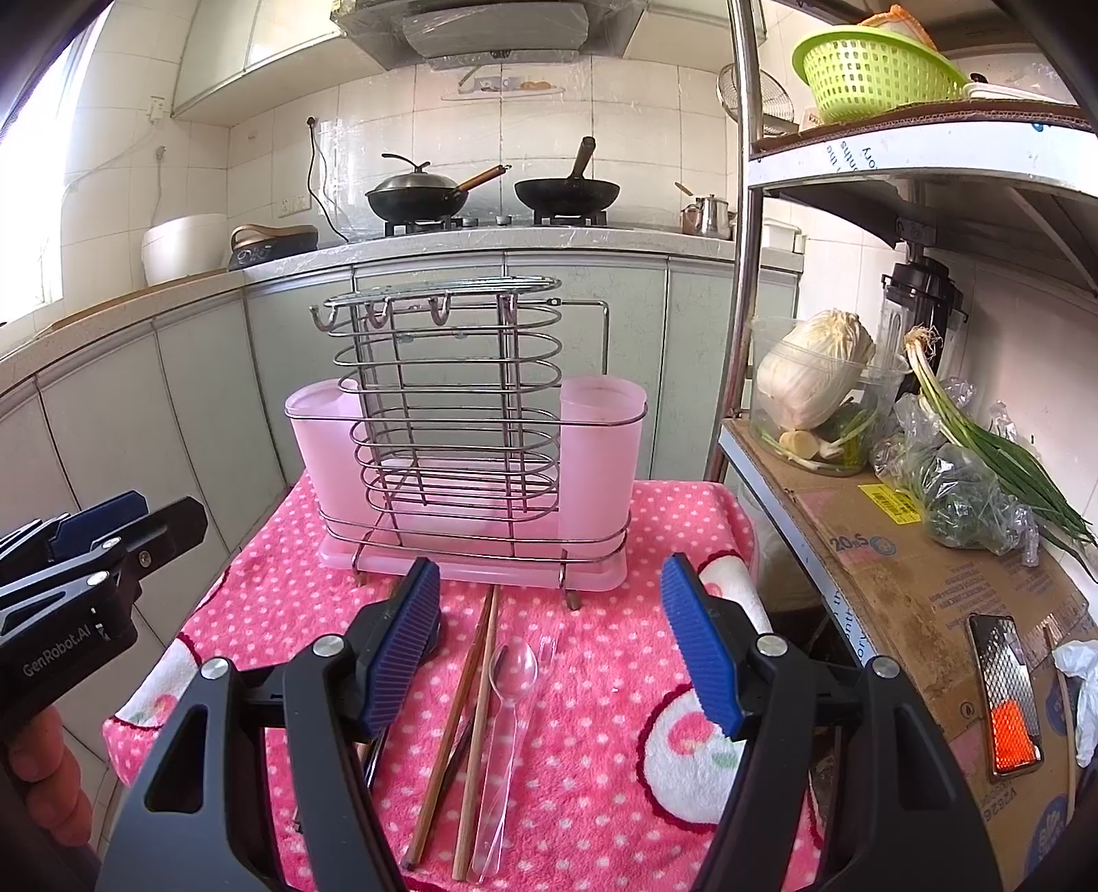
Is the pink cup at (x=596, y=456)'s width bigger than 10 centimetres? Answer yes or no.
No
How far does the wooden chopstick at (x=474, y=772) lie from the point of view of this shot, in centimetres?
19.6 centimetres
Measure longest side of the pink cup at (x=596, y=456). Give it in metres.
0.134 metres
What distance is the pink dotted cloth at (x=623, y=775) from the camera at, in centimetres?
19.8 centimetres
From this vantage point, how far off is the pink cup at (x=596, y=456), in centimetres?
27.5 centimetres
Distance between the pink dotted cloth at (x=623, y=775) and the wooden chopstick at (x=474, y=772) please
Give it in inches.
3.5 inches
